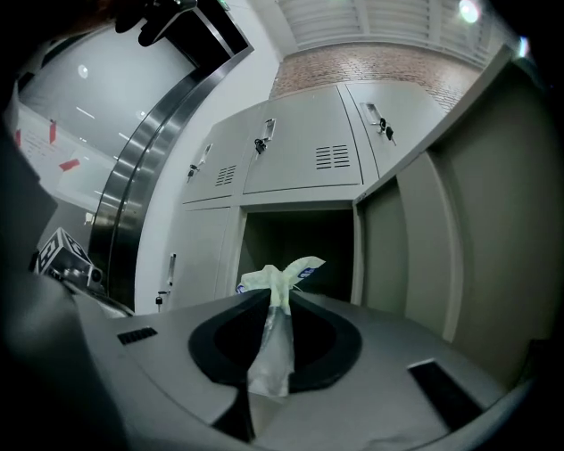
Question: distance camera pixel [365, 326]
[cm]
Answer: roughly 4.8 cm

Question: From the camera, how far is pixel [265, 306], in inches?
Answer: roughly 4.0 in

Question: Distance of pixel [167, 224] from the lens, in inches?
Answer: roughly 16.9 in

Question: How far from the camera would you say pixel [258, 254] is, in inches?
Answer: roughly 17.0 in

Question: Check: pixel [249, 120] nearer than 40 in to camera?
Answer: yes

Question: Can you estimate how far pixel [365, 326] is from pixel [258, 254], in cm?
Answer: roughly 40.5 cm

